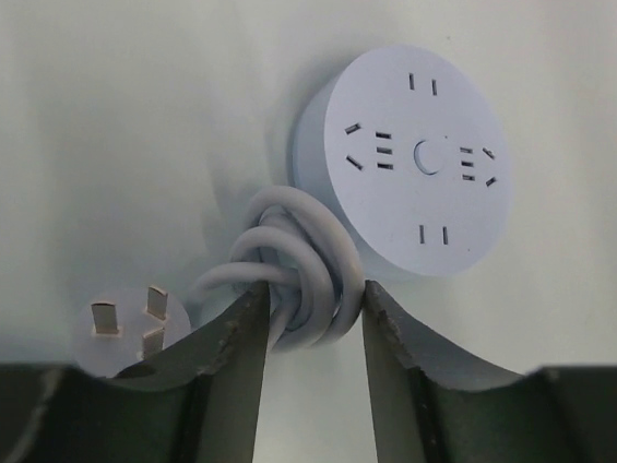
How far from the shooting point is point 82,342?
0.484ft

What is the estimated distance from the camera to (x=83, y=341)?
0.485 ft

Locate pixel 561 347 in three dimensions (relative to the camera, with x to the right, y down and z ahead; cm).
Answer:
(14.5, 6.7, 23.7)

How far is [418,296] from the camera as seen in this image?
0.204m

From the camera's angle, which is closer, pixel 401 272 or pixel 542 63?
pixel 401 272

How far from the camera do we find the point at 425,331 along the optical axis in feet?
0.318

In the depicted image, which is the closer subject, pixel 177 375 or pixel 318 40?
pixel 177 375

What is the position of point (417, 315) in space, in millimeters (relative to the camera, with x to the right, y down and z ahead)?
(53, 40, 203)

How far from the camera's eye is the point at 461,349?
87mm

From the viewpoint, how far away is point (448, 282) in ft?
0.694

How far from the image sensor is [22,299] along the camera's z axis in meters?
0.145

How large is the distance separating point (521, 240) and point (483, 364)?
178 millimetres

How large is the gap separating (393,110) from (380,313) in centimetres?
10.2

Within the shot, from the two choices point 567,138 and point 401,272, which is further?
point 567,138

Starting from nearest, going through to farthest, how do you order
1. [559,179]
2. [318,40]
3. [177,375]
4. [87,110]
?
1. [177,375]
2. [87,110]
3. [318,40]
4. [559,179]

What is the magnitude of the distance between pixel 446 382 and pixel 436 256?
0.391ft

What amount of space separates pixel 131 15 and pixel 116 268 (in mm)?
97

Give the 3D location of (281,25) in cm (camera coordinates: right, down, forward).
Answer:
(-1.2, -9.1, 19.1)

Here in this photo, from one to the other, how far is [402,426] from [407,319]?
3.3 centimetres

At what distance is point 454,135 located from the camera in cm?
18.9

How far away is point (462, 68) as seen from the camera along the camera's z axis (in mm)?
229

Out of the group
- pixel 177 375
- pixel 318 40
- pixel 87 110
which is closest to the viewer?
pixel 177 375
